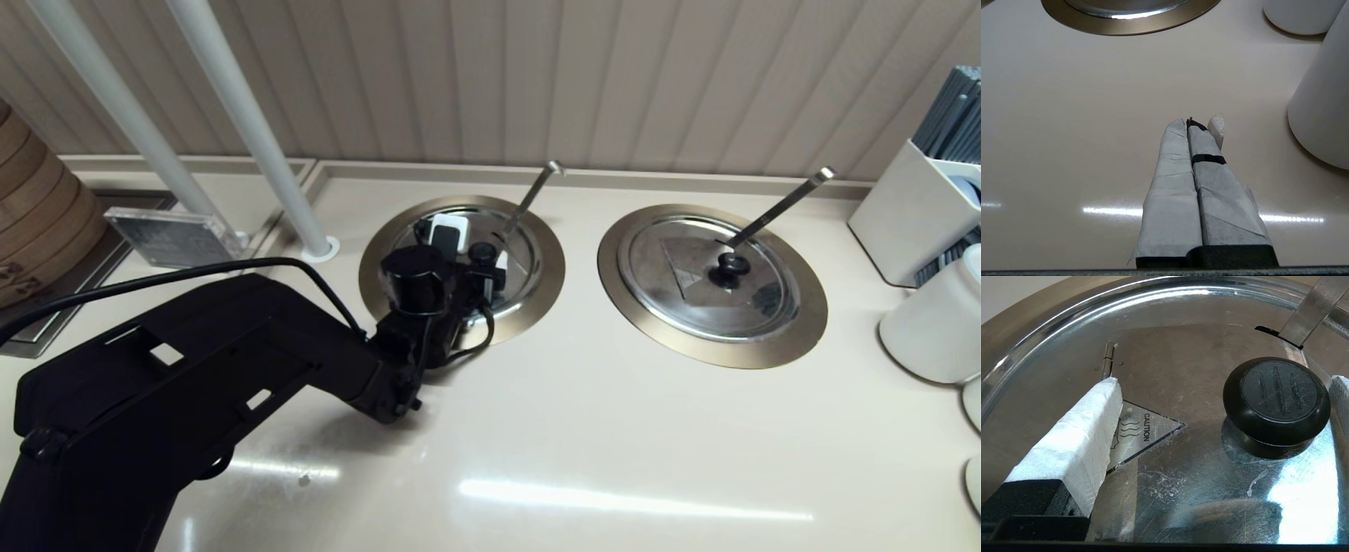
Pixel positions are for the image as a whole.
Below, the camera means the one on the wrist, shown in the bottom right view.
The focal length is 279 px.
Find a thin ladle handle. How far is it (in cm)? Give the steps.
Position in the image: (1326, 291)
Edges: (1319, 279), (1341, 298)
Size in pixels = sqrt((1341 - 1319)**2 + (298 - 279)**2) = 29 px
Real size ~ 1.5 cm
Distance from the camera = focal length * real size / size in pixels = 279 * 1.5 / 29 = 14.4 cm
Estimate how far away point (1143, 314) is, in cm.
17.5
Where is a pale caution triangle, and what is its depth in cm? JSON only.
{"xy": [1146, 434], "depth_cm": 12.5}
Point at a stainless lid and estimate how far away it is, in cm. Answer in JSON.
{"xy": [1193, 346], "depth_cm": 15.6}
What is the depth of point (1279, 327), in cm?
16.7
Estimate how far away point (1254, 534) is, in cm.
10.2
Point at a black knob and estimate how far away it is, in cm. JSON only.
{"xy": [1277, 404], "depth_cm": 10.8}
